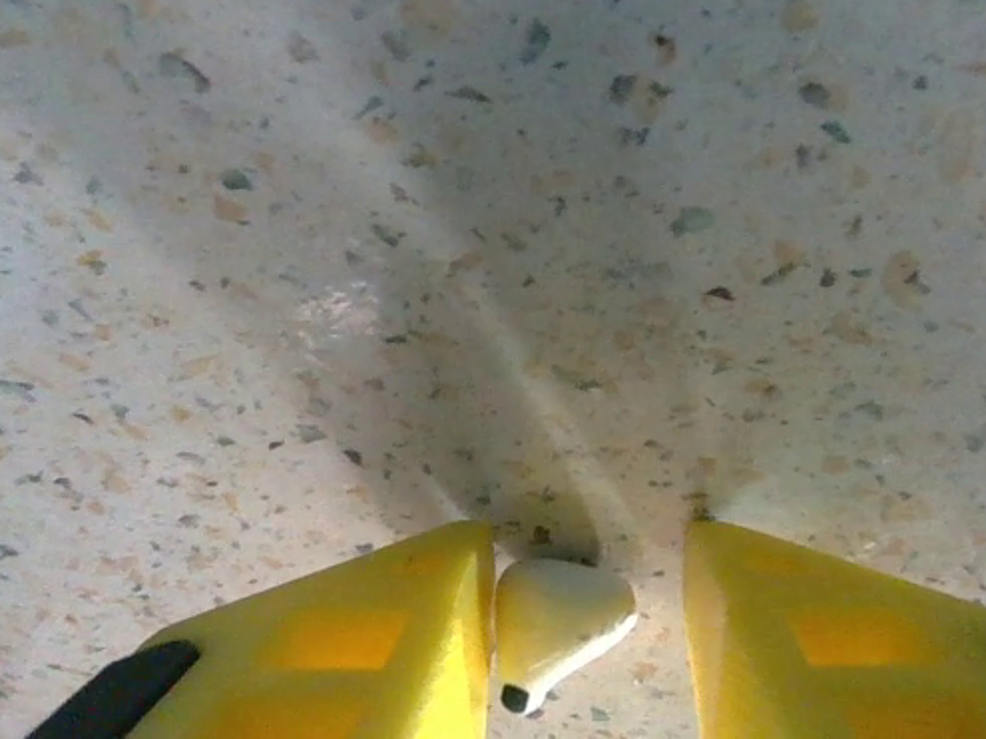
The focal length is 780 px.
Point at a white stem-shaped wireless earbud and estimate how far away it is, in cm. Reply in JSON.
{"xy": [562, 614], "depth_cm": 8.7}
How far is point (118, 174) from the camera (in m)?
0.074
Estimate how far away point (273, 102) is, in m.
0.068
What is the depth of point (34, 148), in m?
0.074
